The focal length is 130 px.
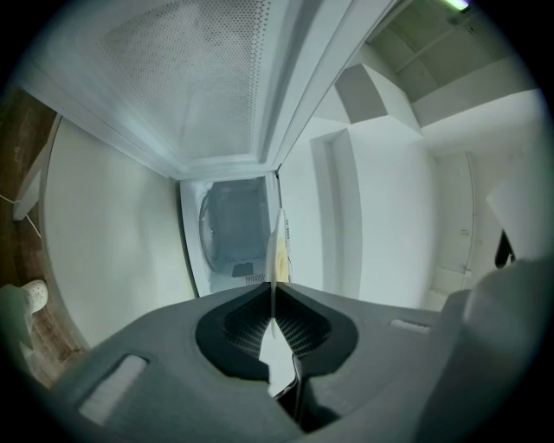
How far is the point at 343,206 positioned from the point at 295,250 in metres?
0.385

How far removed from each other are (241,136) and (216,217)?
0.422 m

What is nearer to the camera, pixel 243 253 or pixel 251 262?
pixel 251 262

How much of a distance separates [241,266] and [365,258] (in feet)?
2.091

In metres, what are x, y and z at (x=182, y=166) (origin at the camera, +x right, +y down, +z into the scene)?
(-0.176, -0.102, 0.206)

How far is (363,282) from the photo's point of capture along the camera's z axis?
631 millimetres

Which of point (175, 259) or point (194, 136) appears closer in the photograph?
point (194, 136)

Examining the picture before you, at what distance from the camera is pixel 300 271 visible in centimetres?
71.0

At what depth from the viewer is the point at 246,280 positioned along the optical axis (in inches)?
13.73

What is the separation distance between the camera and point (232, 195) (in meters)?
0.531

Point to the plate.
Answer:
(278, 252)

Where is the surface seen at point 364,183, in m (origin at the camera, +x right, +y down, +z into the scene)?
(0.465, -0.192, 0.593)

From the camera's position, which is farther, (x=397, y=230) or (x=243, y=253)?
(x=397, y=230)

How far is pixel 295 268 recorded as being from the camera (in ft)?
2.304

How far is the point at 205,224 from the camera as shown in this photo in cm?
32.7

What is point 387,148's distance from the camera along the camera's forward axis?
2.087 feet

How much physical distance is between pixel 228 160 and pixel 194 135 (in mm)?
90

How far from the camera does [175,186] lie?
26.8 centimetres
